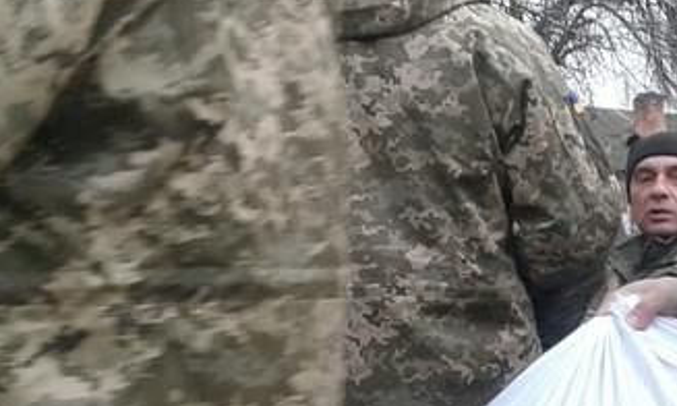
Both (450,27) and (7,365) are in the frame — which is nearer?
(7,365)

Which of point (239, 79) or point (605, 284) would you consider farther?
point (605, 284)

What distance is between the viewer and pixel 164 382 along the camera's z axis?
1653mm

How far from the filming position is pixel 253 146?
5.72 ft

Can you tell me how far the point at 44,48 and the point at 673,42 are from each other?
8.62 m

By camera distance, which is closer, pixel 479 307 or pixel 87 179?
pixel 87 179

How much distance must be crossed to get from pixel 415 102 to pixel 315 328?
5.48 ft

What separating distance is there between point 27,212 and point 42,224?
2 centimetres

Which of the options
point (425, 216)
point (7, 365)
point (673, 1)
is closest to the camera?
point (7, 365)

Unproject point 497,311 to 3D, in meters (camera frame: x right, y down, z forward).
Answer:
(0.32, 0.22, 3.50)

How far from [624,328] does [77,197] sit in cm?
134

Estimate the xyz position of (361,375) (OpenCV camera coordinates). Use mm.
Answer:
(45, 339, 3418)

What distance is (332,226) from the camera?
186cm

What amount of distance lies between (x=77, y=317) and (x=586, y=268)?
218 centimetres

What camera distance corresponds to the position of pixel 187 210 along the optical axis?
5.52 ft

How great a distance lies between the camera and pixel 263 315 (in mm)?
1738

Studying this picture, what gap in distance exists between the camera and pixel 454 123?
11.3 ft

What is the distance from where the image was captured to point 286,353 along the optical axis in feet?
5.77

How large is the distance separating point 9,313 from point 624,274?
2963mm

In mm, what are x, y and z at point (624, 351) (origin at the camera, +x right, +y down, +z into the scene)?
(450, 234, 2717)

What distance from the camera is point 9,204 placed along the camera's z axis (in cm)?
162

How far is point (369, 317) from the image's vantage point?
3420 millimetres

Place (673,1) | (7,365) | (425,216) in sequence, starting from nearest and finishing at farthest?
(7,365) → (425,216) → (673,1)
